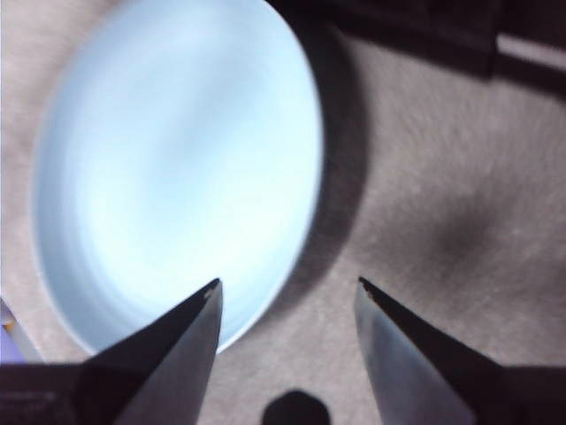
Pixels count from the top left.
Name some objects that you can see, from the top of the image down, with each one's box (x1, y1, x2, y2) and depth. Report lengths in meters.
light blue bowl: [34, 0, 323, 352], 0.230 m
black plastic object: [268, 0, 566, 95], 0.132 m

